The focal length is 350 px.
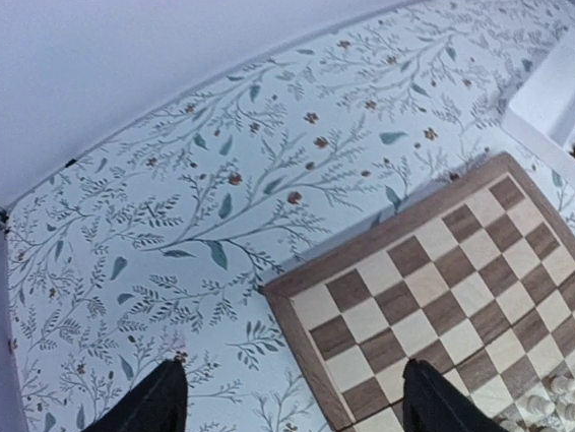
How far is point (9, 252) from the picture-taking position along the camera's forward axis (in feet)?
1.388

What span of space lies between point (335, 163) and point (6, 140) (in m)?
0.483

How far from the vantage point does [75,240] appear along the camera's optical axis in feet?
1.319

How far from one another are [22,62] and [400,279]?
50.7cm

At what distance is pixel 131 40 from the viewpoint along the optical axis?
0.384 meters

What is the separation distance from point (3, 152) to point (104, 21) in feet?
0.872

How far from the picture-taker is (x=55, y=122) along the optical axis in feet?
1.386

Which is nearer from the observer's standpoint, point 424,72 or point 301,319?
point 301,319

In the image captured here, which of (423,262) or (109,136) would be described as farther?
(109,136)

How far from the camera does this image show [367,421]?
0.240 m

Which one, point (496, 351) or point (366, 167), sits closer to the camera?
point (496, 351)

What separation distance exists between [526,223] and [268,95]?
1.117 feet

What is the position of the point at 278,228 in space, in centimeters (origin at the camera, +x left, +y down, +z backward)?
(0.9, 1.2, -35.3)

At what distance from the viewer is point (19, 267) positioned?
1.334ft

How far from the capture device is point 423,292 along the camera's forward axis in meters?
0.275

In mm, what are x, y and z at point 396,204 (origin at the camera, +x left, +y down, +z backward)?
(-110, -11, -338)

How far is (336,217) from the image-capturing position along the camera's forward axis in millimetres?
346
